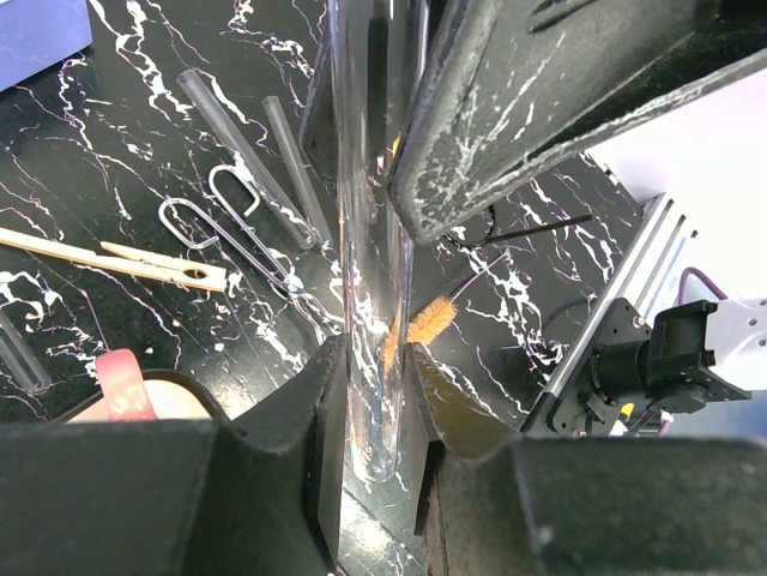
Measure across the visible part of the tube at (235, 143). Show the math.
Real span: about 18.0 cm
Edges: (183, 72), (311, 246)
Span in pixels = sqrt((311 - 183)^2 + (246 - 72)^2) = 216 px
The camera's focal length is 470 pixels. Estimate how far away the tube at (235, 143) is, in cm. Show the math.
Depth = focal length * real span / span in pixels = 470 * 18.0 / 216 = 39.2 cm
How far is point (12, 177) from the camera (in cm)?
32.9
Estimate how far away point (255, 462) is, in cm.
4.3
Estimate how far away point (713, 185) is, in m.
0.626
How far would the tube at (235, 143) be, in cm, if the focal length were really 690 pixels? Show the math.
Depth = focal length * real span / span in pixels = 690 * 18.0 / 216 = 57.5 cm
